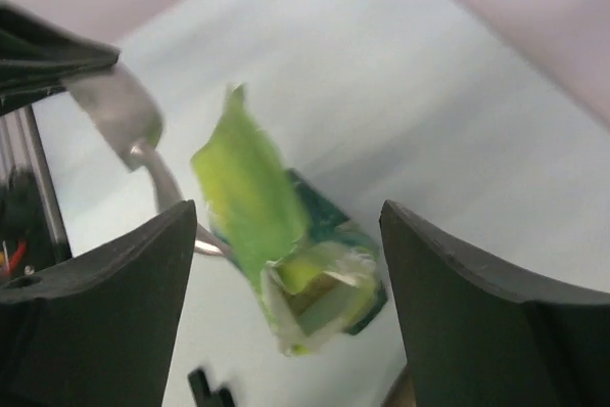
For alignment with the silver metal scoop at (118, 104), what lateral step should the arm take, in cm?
Left 10.8 centimeters
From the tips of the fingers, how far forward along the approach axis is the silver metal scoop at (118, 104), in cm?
10.5 centimeters
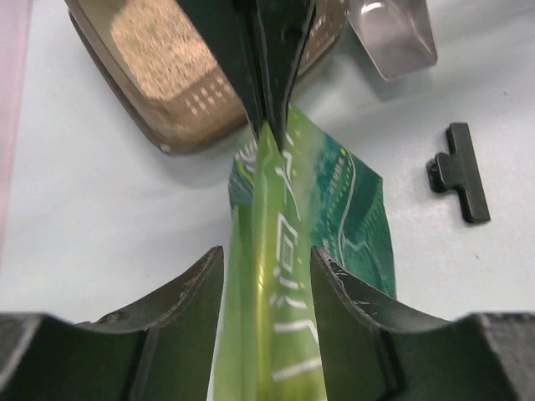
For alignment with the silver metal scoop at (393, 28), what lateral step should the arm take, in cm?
Right 14.3 centimeters
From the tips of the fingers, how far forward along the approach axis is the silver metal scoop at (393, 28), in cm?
30.7 centimeters
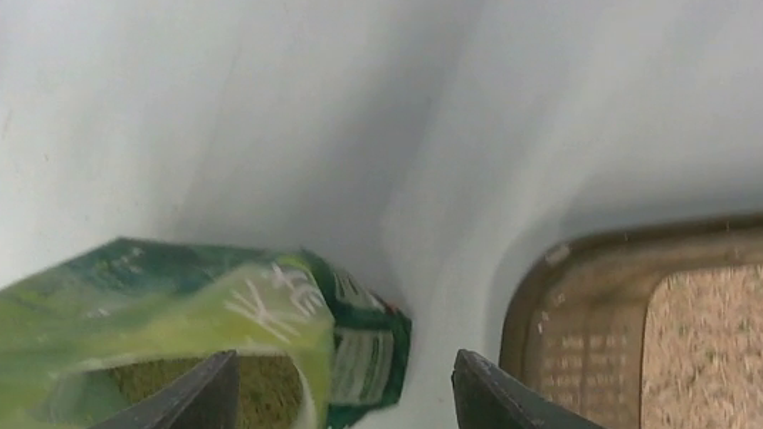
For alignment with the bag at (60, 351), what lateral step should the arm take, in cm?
Left 10.0 centimeters
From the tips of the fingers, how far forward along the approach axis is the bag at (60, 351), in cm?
2.7 centimeters
